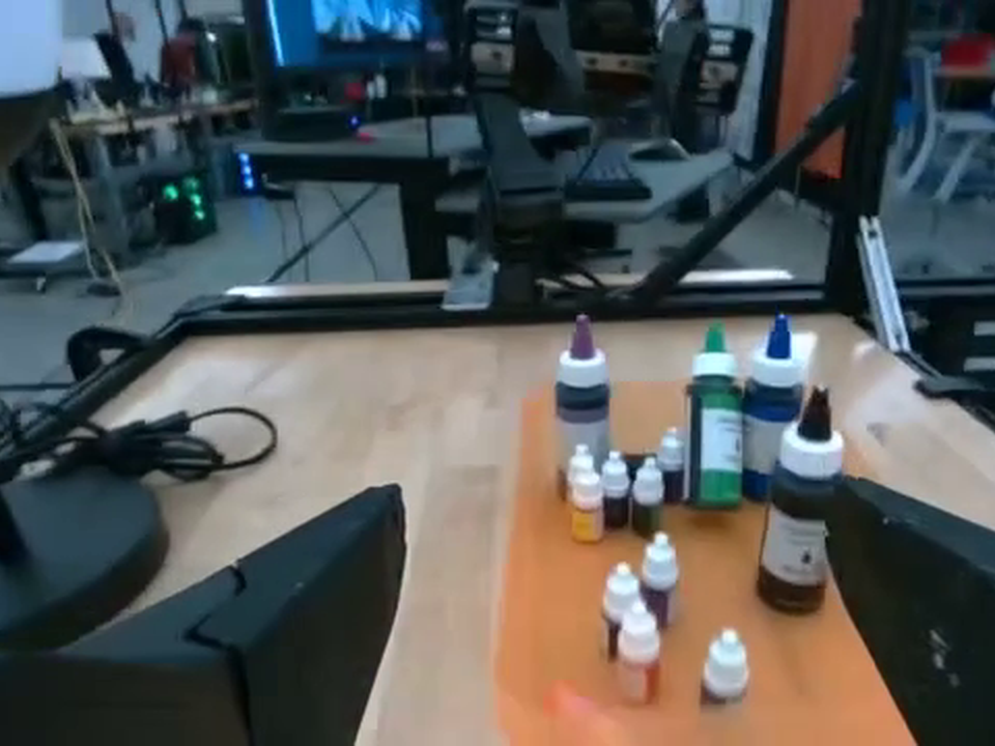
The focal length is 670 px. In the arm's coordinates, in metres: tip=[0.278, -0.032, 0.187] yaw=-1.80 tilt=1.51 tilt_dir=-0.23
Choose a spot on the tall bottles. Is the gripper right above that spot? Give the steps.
Tall bottles: pixel (714, 423)
Spot straight below the gripper: below the image
Gap right in the image ≈ 0.086 m
Gap up in the image ≈ 0.264 m
Image right, in the arm's axes = (cos(yaw), sin(yaw)) = (cos(-1.80), sin(-1.80)) = (-0.227, -0.974)
Image up, in the arm's axes = (-sin(yaw), cos(yaw)) = (0.974, -0.227)
Move = gap right × image right + gap up × image up = 0.086 × (-0.227, -0.974) + 0.264 × (0.974, -0.227) = (0.238, -0.144) m
Target = tip + move = (0.278, -0.032) + (0.238, -0.144) = (0.516, -0.176) m
Length of the move = √(0.238² + (-0.144)²) = 0.278 m
Lined up (within 0.02 m)? 0.278 ≥ 0.02, so no
